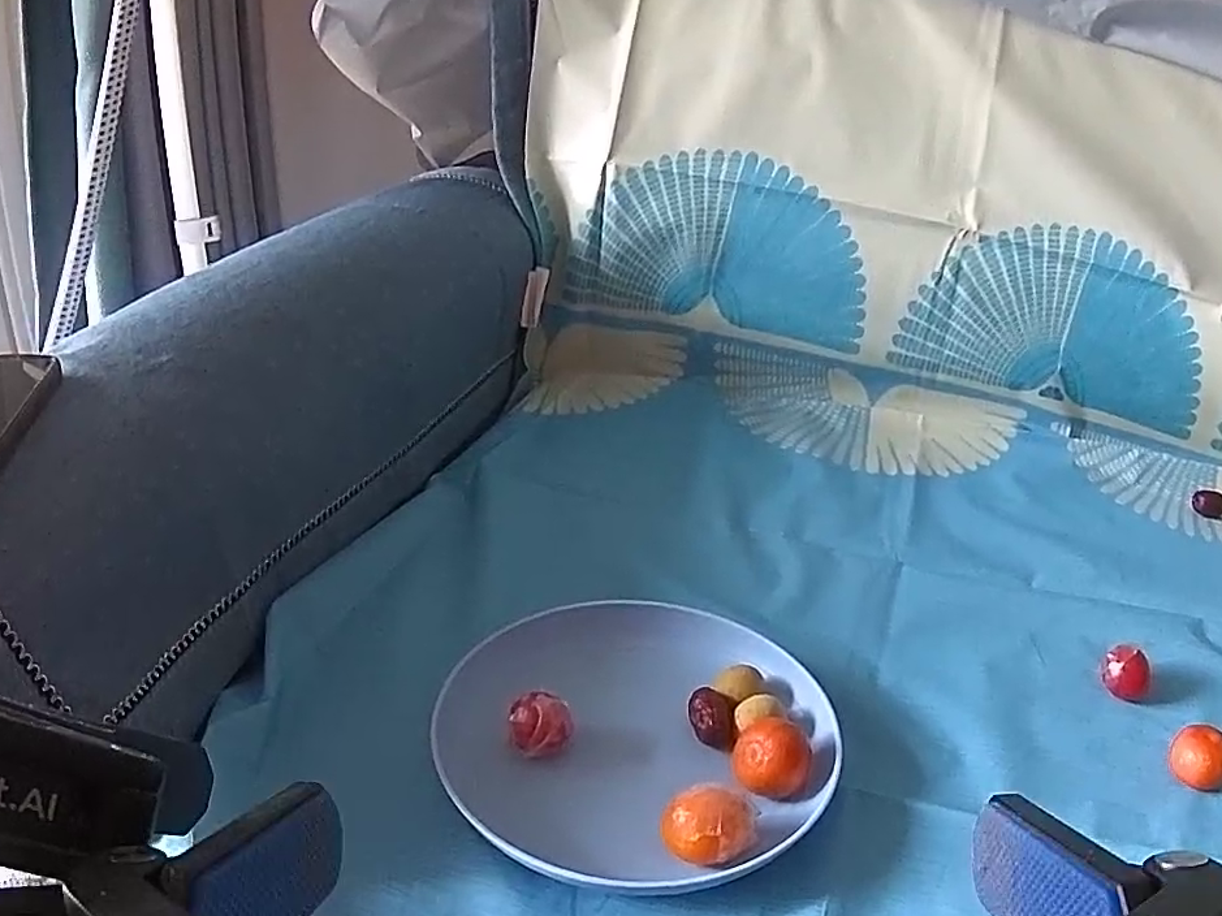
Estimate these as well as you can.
**Which way does the pale blue plate at pixel (x=591, y=856) need to move relative to the camera to reach the white garment-steamer stand at pixel (x=169, y=22), farther or closer?**
farther

**In the image, is the red fruit at pixel (x=1125, y=670) up or down from the white garment-steamer stand at pixel (x=169, y=22)?**
down

**Quick check: is the pale blue plate at pixel (x=591, y=856) less than 100 mm wide? (Y/N)**
N.

**Toward which side of the frame must the white garment-steamer stand at pixel (x=169, y=22) be moved to get to the red fruit at pixel (x=1125, y=670)? Say left or right.**
right

**Does sliding the dark fruit at pixel (x=1209, y=505) across to the pale blue plate at pixel (x=591, y=856) bring it closer to the camera or take it farther from the camera?**
closer

**On the image's horizontal axis, does the pale blue plate at pixel (x=591, y=856) fall left or right of the white garment-steamer stand at pixel (x=169, y=22)?**
right

